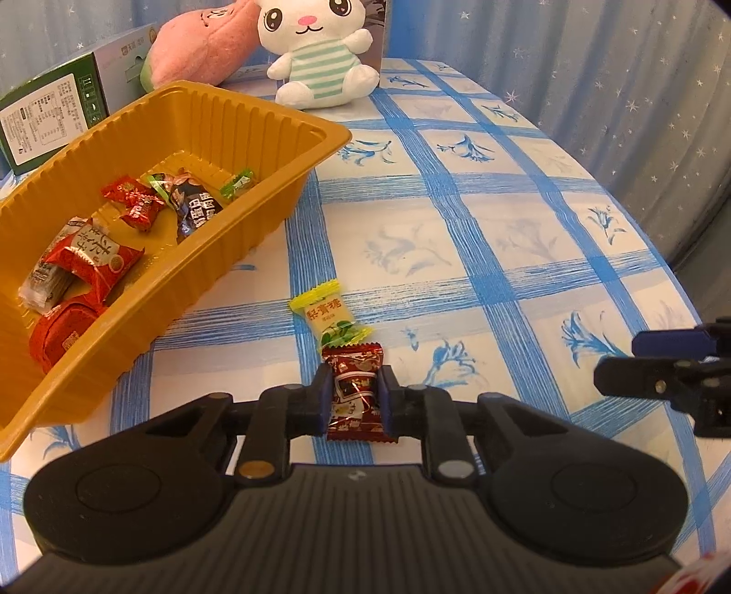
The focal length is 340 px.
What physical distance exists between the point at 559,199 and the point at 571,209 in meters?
0.015

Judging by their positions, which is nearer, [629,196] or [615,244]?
[615,244]

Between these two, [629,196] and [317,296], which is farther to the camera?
[629,196]

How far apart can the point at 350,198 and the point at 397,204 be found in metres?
0.037

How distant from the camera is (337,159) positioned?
288mm

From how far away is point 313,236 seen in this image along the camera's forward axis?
23.3 cm

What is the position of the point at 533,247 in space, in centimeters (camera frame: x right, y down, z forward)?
(14.0, -3.3, 24.4)

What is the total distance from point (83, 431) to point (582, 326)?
0.327m

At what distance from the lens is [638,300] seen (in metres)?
0.218

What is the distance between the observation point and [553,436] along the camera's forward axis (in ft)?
0.211

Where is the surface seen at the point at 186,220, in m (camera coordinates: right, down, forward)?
(-0.117, -0.048, 0.210)

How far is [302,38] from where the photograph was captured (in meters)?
0.290

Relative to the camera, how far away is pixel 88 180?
0.708 ft

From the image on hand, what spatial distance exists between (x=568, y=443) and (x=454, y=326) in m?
0.138

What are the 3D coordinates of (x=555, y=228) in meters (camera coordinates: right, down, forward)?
(0.174, -0.054, 0.260)

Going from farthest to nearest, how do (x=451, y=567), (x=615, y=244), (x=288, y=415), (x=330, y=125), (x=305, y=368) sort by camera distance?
(x=615, y=244) → (x=330, y=125) → (x=305, y=368) → (x=288, y=415) → (x=451, y=567)

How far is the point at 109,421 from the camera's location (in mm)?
143

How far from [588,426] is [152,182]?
354mm

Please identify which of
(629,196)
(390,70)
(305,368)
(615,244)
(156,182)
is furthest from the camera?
(629,196)

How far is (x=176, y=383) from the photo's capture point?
163mm

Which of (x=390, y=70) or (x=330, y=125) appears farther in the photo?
(x=390, y=70)

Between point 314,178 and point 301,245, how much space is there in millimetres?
74

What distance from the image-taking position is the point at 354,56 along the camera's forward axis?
12.39 inches
